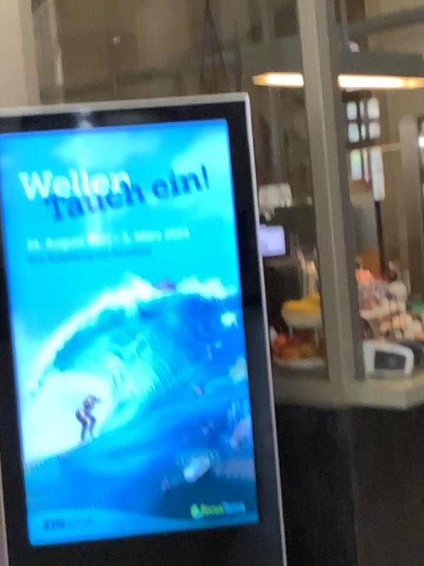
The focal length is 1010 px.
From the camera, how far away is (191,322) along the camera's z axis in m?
2.77

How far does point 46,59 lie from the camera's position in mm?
3210

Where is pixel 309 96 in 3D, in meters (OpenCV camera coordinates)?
(0.28, -0.53, 2.86)

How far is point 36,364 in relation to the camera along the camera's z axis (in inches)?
110

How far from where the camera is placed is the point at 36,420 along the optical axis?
278cm

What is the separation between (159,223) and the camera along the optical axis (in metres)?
2.75

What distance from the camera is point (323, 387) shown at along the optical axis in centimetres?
294

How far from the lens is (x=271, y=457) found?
9.89 ft

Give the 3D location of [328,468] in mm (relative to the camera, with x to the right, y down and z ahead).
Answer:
(337, 536, 2946)

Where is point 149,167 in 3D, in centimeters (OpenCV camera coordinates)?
(-17, -31, 275)

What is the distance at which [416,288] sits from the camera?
410 cm

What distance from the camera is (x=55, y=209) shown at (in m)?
2.76
